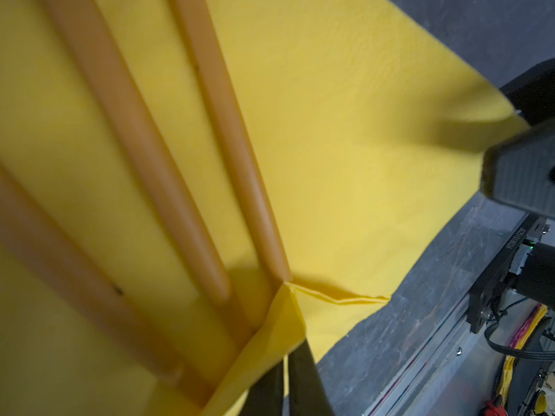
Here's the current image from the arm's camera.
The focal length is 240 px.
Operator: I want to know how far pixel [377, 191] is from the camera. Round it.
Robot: About 0.10 m.
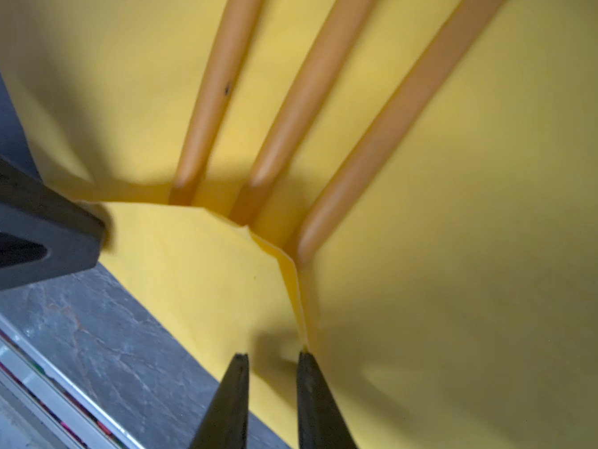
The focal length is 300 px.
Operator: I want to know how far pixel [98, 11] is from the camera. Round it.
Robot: About 0.09 m.
